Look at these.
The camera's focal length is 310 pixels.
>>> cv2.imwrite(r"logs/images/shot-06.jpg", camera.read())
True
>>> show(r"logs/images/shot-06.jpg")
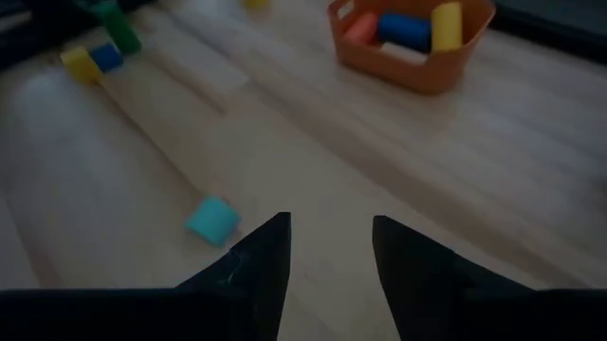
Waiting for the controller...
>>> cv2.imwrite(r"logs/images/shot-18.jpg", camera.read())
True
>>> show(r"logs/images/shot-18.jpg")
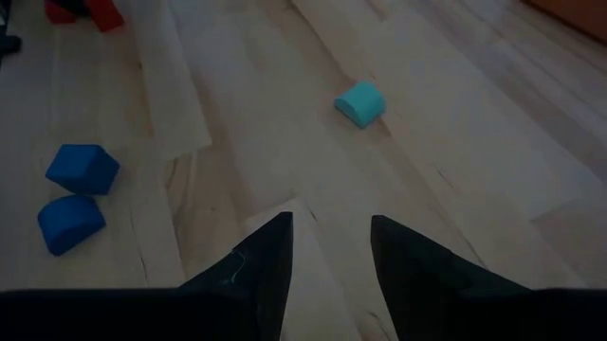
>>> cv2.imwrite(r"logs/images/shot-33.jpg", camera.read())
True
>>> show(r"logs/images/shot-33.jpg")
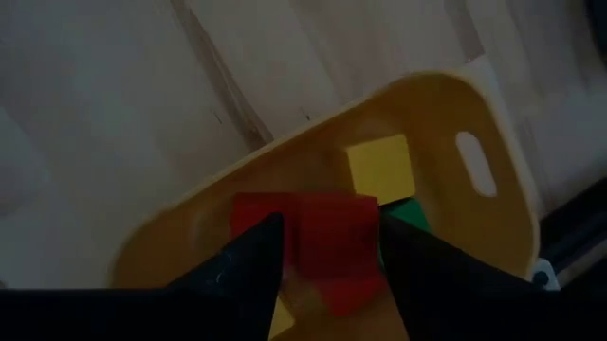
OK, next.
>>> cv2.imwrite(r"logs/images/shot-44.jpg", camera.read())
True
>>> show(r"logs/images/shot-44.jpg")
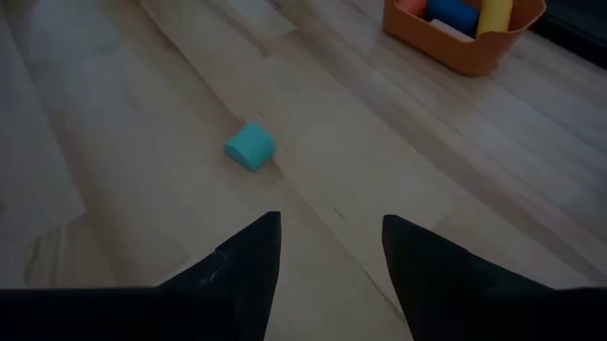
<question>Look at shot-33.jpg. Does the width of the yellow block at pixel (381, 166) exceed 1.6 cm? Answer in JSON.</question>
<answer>{"result": true}</answer>
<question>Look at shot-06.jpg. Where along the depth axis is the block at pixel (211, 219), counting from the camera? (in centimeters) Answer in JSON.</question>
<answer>{"result_cm": 24.5}</answer>
